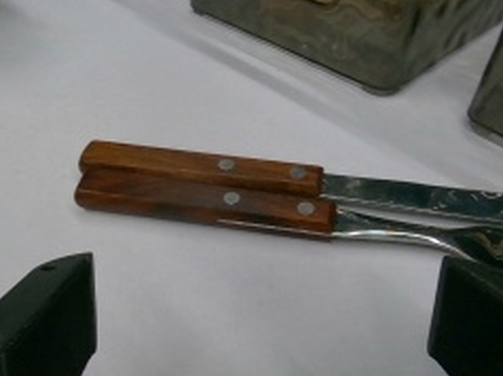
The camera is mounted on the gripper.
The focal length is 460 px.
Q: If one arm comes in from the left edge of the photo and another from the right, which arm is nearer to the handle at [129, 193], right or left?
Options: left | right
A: left
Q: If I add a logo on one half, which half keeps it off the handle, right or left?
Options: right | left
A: right
